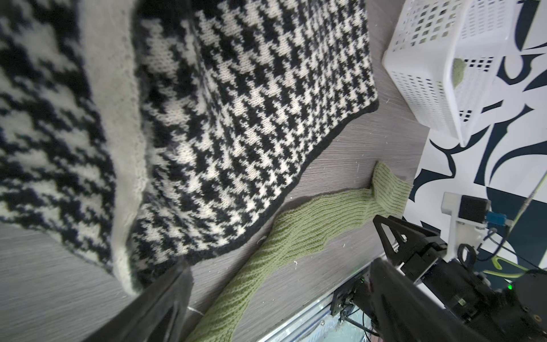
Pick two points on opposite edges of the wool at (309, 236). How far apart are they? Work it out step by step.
Real size ≈ 43.6 cm
Endpoints: (204, 315), (394, 175)
Size in the image = √((394 − 204)² + (315 − 175)²) = 236 px
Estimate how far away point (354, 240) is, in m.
0.451
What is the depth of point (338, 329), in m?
0.528
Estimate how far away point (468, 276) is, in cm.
24.5
